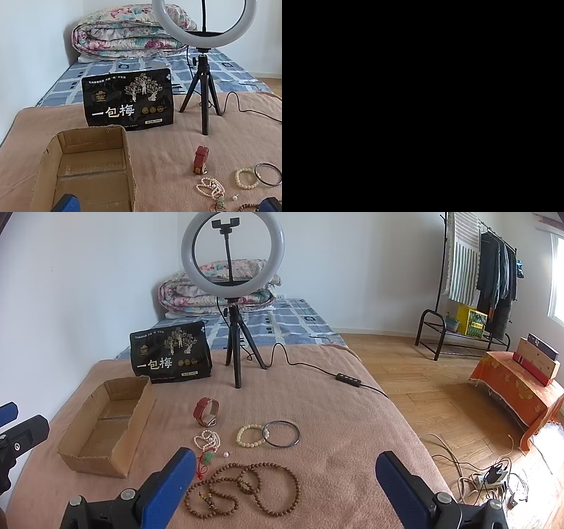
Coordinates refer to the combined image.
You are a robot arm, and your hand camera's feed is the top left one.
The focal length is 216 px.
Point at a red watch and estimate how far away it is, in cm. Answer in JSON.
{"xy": [201, 158], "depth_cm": 42.0}
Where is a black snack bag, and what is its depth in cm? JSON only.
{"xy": [128, 98], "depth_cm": 55.5}
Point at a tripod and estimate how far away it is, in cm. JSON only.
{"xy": [203, 54], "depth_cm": 52.7}
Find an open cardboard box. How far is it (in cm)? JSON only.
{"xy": [93, 185], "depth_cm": 40.8}
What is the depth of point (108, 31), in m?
1.116
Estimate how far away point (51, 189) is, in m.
0.376
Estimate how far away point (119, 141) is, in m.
0.496
